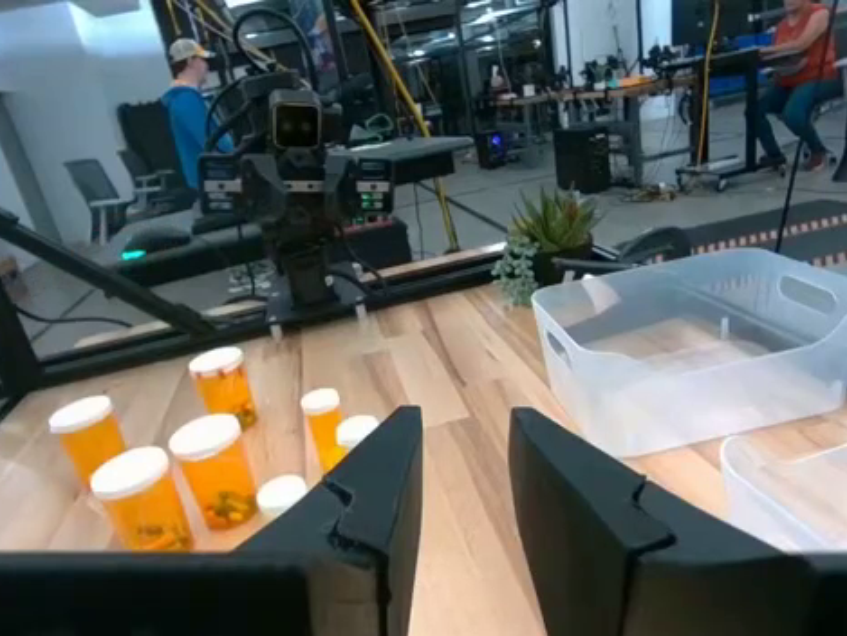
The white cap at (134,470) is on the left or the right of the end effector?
left
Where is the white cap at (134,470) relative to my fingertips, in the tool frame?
left 18.1 cm, then down 14.8 cm, then forward 19.9 cm
